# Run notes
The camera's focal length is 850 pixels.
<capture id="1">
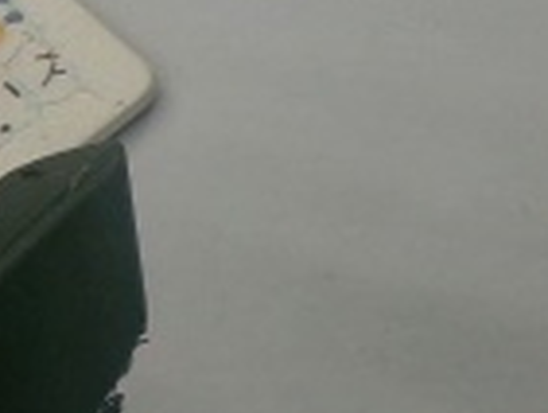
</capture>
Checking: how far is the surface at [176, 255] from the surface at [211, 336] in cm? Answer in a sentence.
They're about 1.6 centimetres apart.

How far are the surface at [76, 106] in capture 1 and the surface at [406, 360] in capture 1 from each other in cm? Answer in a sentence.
They're about 7.5 centimetres apart.

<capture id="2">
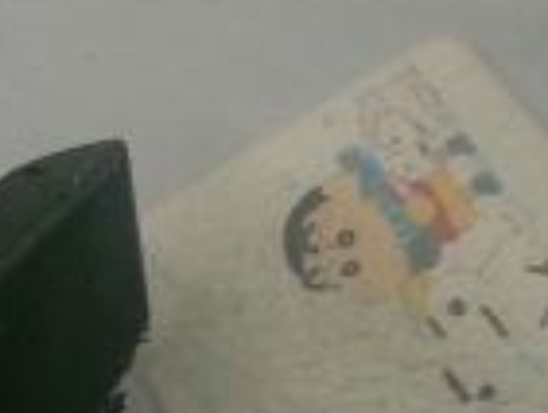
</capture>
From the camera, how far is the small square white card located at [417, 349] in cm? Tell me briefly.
Estimated at 9.9 centimetres.

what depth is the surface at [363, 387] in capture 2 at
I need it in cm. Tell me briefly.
Somewhere near 9.9 centimetres.

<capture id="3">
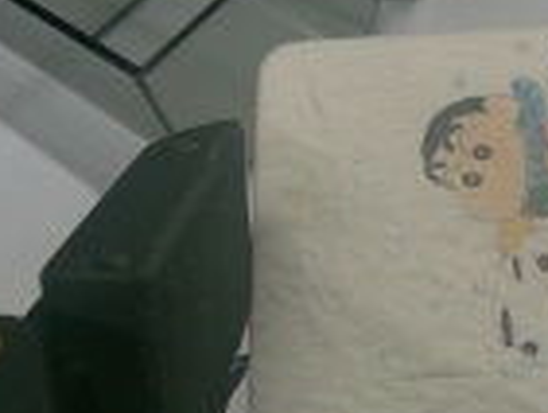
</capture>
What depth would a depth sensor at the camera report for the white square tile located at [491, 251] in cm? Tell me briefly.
9.0 centimetres.

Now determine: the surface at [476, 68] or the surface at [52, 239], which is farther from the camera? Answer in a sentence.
I'd go with the surface at [52, 239].

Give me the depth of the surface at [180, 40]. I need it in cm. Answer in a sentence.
It's 15.1 centimetres away.

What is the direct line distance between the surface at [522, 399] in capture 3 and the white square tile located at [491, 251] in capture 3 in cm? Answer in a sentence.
The distance is about 1.6 centimetres.

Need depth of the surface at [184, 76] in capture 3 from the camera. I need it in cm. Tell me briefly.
About 15.7 centimetres from the camera.

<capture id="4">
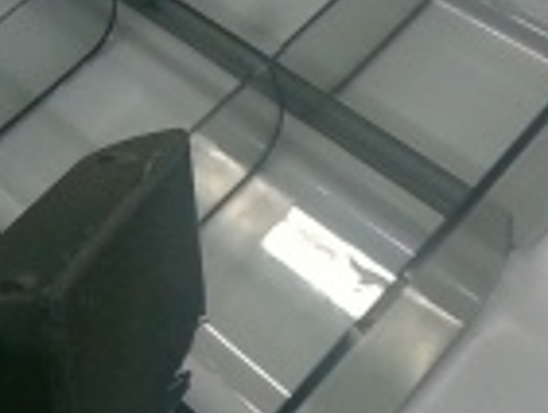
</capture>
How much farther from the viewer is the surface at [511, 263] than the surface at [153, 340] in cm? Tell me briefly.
Roughly 7.7 centimetres farther from the camera.

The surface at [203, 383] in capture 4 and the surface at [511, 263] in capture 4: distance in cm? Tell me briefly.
roughly 6.5 centimetres

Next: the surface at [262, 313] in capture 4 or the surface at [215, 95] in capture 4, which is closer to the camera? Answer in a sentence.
The surface at [262, 313] in capture 4 is closer to the camera.

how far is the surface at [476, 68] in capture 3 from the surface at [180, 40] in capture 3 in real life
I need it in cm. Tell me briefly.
Roughly 6.9 centimetres in a straight line.

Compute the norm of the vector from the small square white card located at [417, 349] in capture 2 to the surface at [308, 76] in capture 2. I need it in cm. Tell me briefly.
Around 4.5 centimetres.

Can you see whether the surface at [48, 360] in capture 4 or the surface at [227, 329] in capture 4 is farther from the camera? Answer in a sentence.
It would be the surface at [227, 329] in capture 4.

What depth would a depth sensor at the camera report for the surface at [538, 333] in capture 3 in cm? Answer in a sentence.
It's 8.6 centimetres away.

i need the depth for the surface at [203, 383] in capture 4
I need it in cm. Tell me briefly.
17.1 centimetres.

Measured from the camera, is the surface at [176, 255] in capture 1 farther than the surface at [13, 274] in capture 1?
Yes

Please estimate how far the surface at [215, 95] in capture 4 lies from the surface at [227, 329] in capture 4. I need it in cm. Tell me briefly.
Roughly 5.7 centimetres.

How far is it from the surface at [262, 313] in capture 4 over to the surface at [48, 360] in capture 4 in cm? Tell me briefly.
10.5 centimetres

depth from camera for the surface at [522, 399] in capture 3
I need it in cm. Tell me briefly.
Somewhere near 8.5 centimetres.

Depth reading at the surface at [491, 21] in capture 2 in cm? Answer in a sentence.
That's 12.1 centimetres.

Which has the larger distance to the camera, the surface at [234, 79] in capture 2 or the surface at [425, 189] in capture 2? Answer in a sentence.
The surface at [234, 79] in capture 2 sits farther back.

